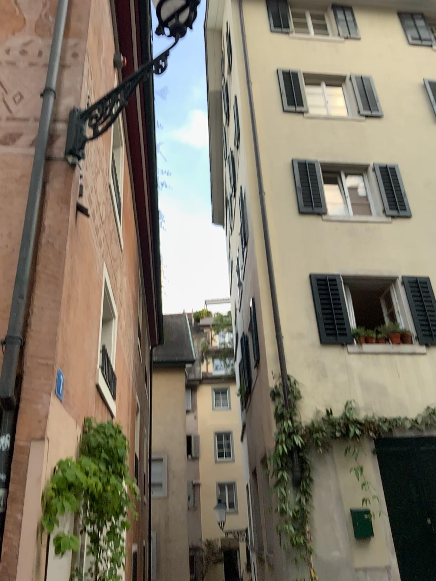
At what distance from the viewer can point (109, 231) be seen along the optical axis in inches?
170

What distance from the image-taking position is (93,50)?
3.92m

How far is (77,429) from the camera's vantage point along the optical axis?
3.54 metres

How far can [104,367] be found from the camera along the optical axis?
407cm

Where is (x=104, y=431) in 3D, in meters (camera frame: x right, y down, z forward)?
(-0.89, 1.11, 3.81)

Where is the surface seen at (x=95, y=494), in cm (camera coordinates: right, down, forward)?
(-83, 138, 326)

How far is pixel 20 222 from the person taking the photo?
3.09 m

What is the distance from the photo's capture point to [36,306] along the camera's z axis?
9.06ft

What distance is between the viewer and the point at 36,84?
12.0ft

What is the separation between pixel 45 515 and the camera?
9.00 feet

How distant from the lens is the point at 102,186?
4141mm

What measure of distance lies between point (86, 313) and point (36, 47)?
6.92 ft

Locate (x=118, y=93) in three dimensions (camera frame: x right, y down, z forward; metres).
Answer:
(-0.68, -1.31, 3.27)

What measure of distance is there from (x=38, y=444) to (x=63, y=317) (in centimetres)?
80

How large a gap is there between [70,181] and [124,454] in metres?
2.20
